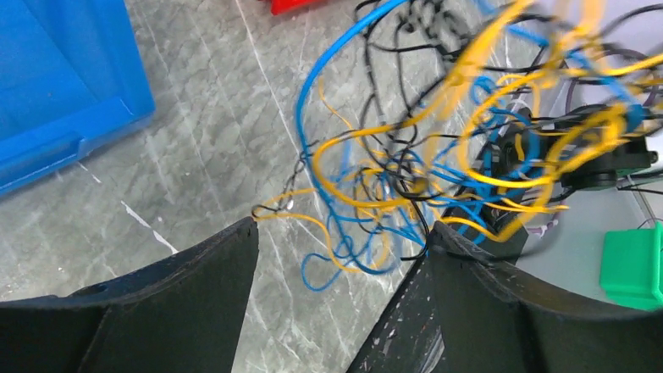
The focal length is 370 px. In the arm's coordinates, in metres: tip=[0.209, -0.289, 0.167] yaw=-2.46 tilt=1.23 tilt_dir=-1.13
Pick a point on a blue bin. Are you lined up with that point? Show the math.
Blue bin: pixel (75, 96)
Going straight down, the gripper lands at: (232, 251)
Gap right in the picture ≈ -0.111 m
Gap up in the picture ≈ 0.089 m
Picture right, in the arm's axes = (cos(yaw), sin(yaw)) = (cos(-2.46), sin(-2.46)) = (-0.777, -0.630)
Picture up, in the arm's axes = (-sin(yaw), cos(yaw)) = (0.630, -0.777)
Move = gap right * picture right + gap up * picture up = -0.111 * (-0.777, -0.630) + 0.089 * (0.630, -0.777) = (0.142, 0.001) m
Goal = tip + move = (0.209, -0.289) + (0.142, 0.001) = (0.351, -0.288) m
Length of the move = sqrt(0.142^2 + 0.001^2) = 0.142 m
Lined up (within 0.02 m)? 0.142 >= 0.02, so no
